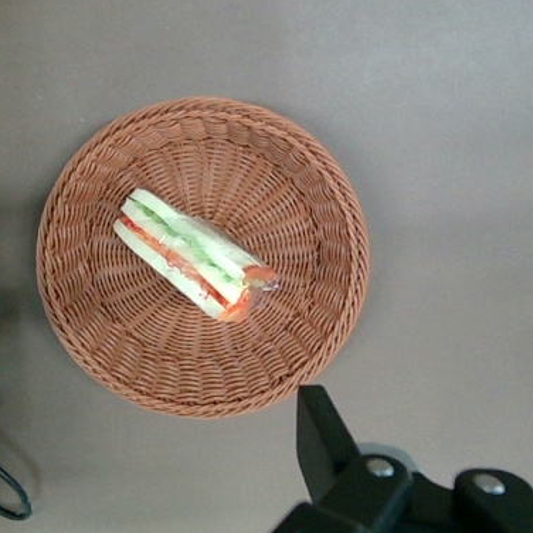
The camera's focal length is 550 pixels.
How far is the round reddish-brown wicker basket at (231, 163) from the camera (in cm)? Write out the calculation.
Physical span ≈ 29.1 cm
Edge pixels: (37, 257), (367, 257)
Apparent span = 367 − 37 = 330 px
Distance from the camera = focal length × physical span / apparent span = 550 × 29.1 / 330 = 48.5 cm
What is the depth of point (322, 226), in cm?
51.4
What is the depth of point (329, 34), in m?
0.503
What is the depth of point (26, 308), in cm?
54.7
